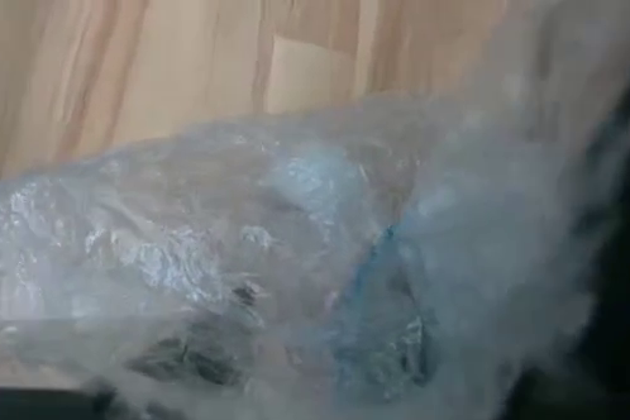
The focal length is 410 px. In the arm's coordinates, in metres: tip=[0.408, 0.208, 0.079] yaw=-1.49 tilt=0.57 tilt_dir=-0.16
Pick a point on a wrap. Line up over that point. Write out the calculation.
Wrap: pixel (194, 253)
Where the gripper would land: (280, 302)
Offset right in the image ~ -0.038 m
Offset up in the image ~ 0.021 m
Image right, in the arm's axes = (cos(yaw), sin(yaw)) = (cos(-1.49), sin(-1.49)) = (0.081, -0.997)
Image up, in the arm's axes = (-sin(yaw), cos(yaw)) = (0.997, 0.081)
Move = offset right * image right + offset up * image up = -0.038 * (0.081, -0.997) + 0.021 * (0.997, 0.081) = (0.018, 0.040) m
New position = tip + move = (0.408, 0.208) + (0.018, 0.040) = (0.426, 0.248) m
Length of the move = sqrt(0.018**2 + 0.040**2) = 0.044 m
Lined up to begin with (within 0.02 m)? 0.044 >= 0.02, so no
